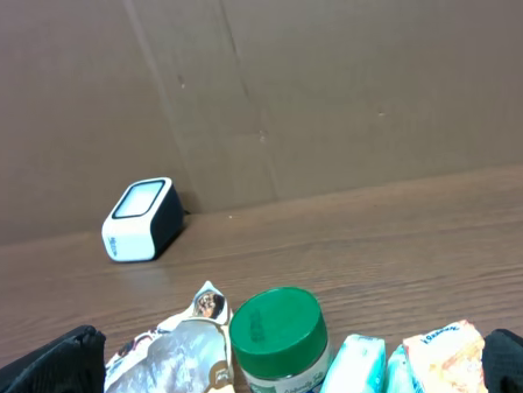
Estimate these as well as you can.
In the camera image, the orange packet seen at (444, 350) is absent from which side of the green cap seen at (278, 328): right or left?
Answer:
left
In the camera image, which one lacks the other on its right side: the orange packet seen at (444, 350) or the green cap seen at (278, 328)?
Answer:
the orange packet
